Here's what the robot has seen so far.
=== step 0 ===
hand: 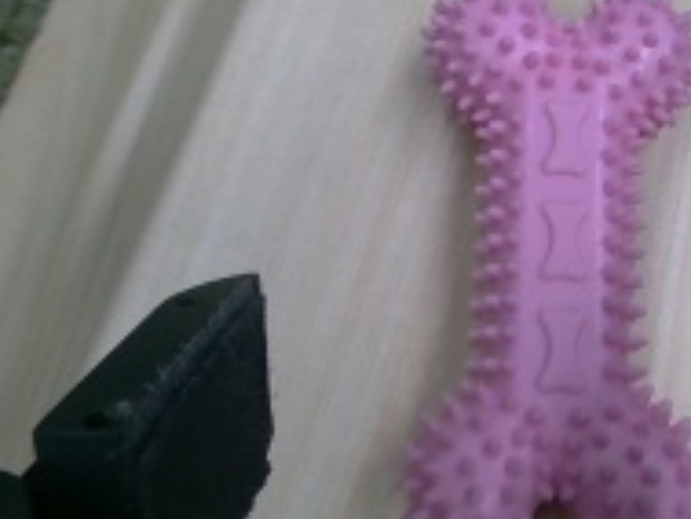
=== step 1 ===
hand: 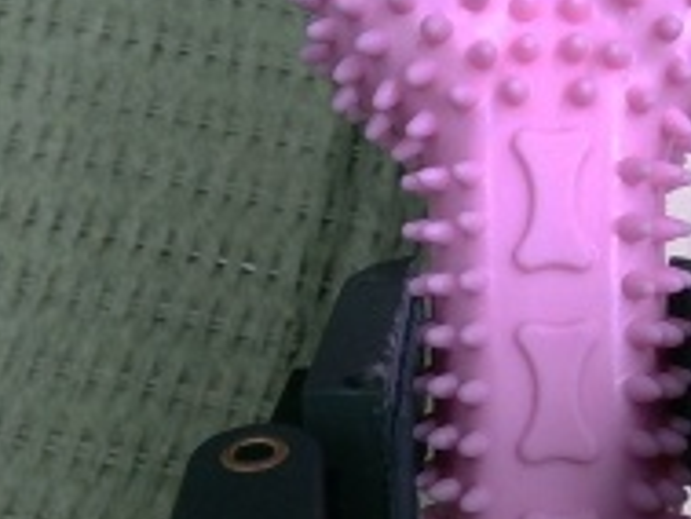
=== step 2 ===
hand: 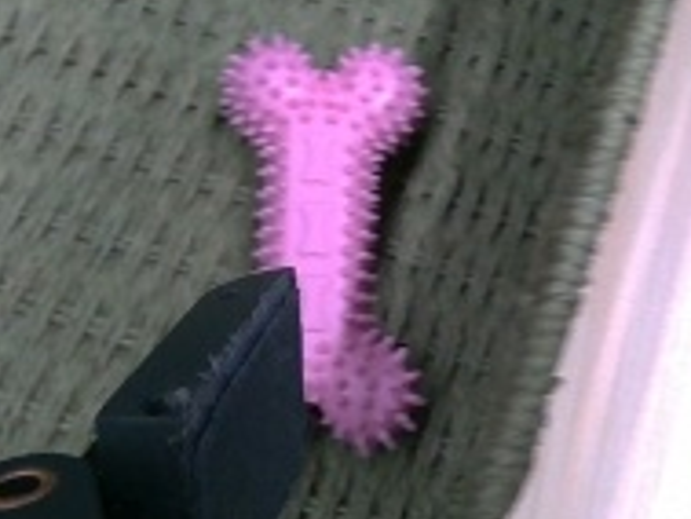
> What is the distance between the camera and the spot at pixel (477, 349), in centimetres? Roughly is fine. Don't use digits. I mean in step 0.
fifteen centimetres
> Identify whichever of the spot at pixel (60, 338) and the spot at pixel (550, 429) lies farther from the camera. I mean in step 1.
the spot at pixel (60, 338)
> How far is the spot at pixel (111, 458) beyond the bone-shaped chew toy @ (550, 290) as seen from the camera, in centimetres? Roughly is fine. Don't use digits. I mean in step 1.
twenty-two centimetres
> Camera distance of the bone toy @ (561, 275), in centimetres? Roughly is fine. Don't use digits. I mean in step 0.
fourteen centimetres
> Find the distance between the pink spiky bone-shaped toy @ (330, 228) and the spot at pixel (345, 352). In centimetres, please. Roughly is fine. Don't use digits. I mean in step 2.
three centimetres
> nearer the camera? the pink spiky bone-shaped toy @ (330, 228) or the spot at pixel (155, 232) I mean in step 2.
the pink spiky bone-shaped toy @ (330, 228)
